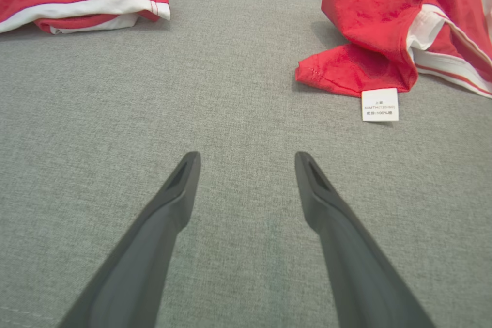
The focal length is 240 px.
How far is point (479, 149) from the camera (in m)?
0.172
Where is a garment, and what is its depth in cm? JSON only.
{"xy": [418, 24], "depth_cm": 19.3}
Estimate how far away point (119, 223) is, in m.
0.130
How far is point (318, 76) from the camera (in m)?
0.185
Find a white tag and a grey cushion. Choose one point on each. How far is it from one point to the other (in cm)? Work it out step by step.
White tag: at (379, 99), depth ≈ 18.5 cm
Grey cushion: at (71, 114), depth ≈ 16.4 cm
Offset across the image ≈ 22.8 cm
Depth offset = 18.5 − 16.4 = 2.1 cm
Straight-line distance = √(offset across the image² + depth offset²) = √(22.8² + 2.1²) = 22.9 cm
